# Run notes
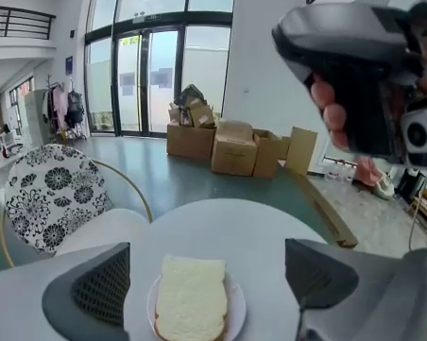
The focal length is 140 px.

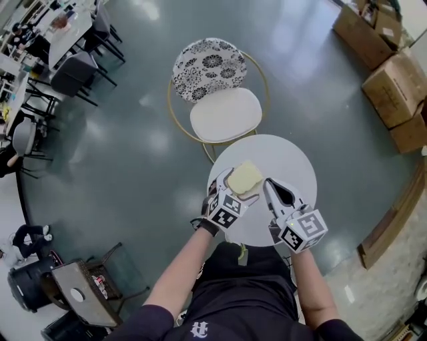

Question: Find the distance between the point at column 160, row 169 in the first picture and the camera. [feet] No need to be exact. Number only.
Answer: 7

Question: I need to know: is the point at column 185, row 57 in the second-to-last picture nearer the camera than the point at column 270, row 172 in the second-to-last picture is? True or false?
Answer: False

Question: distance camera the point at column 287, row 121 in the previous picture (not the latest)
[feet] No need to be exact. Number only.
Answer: 8

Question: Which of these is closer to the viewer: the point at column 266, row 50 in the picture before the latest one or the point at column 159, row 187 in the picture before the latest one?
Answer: point at column 159, row 187 in the picture before the latest one

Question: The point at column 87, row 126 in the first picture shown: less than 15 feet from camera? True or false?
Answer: True

